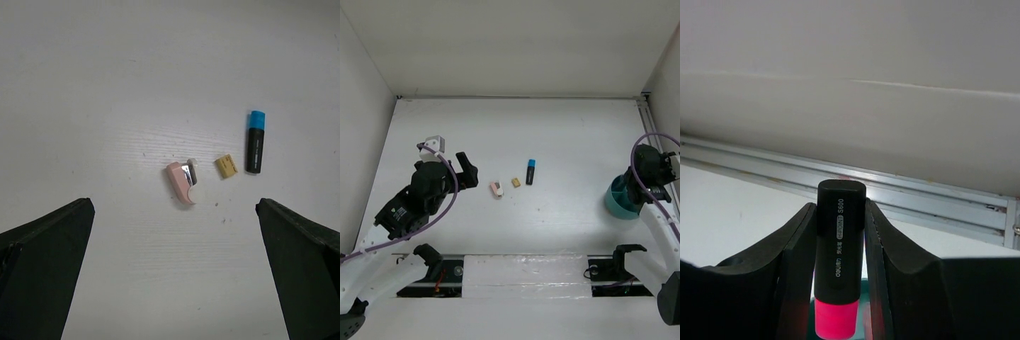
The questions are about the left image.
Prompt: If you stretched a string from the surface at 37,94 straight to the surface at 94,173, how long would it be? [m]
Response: 0.129 m

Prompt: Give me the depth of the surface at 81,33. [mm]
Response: 409 mm

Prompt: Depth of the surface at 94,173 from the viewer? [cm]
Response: 37.2 cm

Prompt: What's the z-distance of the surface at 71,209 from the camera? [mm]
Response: 127 mm

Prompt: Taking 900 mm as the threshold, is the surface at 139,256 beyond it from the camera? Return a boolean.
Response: False

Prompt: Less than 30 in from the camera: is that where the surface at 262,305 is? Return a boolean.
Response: True

